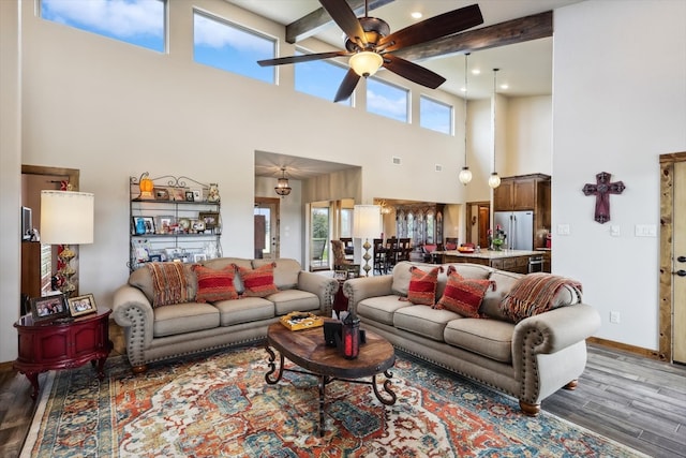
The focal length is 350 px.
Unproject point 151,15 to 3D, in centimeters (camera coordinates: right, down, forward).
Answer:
(-272, -303, 491)

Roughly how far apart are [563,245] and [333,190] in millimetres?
4912

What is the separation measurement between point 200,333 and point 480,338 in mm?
2581

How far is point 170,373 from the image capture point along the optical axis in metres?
3.12

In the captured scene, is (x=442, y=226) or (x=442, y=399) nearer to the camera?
(x=442, y=399)

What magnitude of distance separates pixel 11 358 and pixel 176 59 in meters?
4.15

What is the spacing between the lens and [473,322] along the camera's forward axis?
300cm

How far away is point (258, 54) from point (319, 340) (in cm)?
525

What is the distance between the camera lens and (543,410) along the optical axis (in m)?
2.53

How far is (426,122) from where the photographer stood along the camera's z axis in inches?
343

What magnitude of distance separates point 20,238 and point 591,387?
5.32 meters

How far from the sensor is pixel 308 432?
2.23m

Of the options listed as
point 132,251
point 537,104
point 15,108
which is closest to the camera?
point 15,108

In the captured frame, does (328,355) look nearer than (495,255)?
Yes

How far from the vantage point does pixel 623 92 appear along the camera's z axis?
13.1 ft

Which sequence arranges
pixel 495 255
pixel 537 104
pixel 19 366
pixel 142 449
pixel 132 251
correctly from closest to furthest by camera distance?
pixel 142 449
pixel 19 366
pixel 132 251
pixel 495 255
pixel 537 104

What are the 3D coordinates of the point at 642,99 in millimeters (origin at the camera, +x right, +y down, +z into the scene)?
(3334, -1443, 3844)

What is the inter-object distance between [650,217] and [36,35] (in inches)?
288

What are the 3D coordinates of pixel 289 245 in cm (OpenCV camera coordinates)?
(-141, 43, 921)

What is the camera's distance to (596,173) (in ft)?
13.7

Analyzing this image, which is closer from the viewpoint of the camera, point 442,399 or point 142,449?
point 142,449

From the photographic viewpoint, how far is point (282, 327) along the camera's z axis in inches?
118

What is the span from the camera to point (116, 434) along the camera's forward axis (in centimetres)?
221
